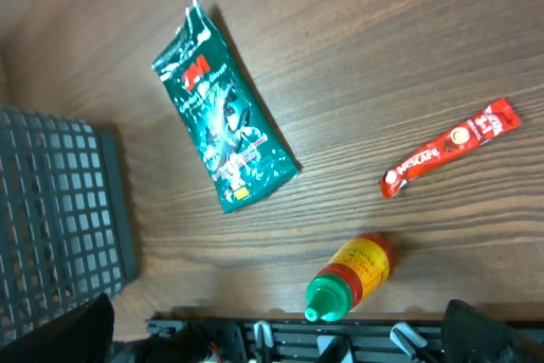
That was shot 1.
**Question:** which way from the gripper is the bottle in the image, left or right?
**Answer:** Right.

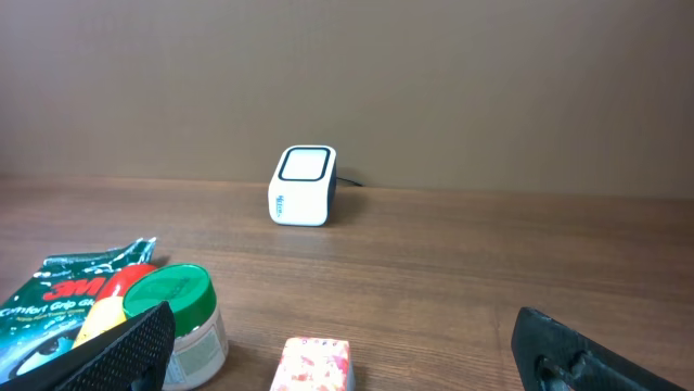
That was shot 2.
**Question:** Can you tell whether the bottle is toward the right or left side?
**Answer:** Left.

